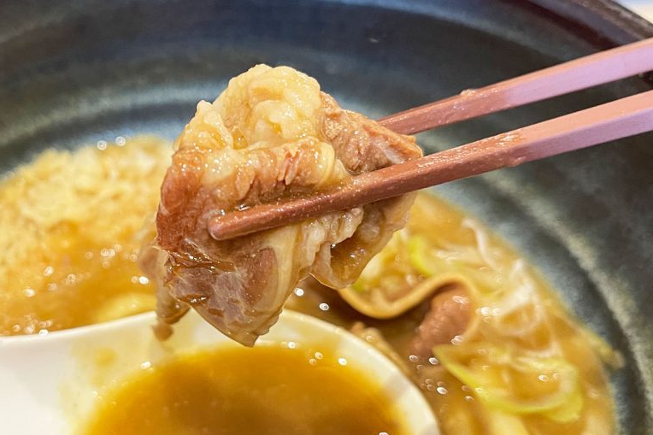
**Teleop here, how wide is the piece of meat held by chopsticks so I can set the jaws? A rough figure will do.**
I'd put it at 0.05m.

**Tell me the distance from the viewpoint to the shredded green onion at (502, 373). A rough figure will do.**
Looks like 0.21m.

**Tell me if the shredded green onion at (502, 373) is wider than 0.03m. True or false?**
False.

